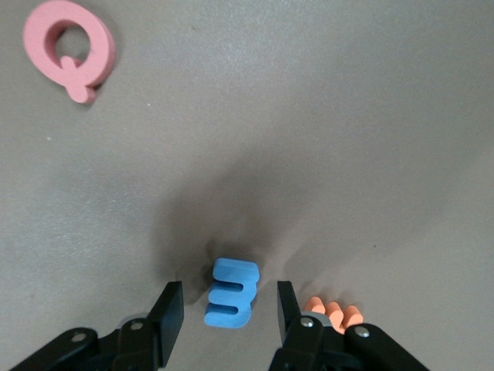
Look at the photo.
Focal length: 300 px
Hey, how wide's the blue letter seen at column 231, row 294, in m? around 0.023 metres
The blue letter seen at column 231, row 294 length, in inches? around 1.5 inches
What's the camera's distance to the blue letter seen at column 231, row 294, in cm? around 15.4 centimetres
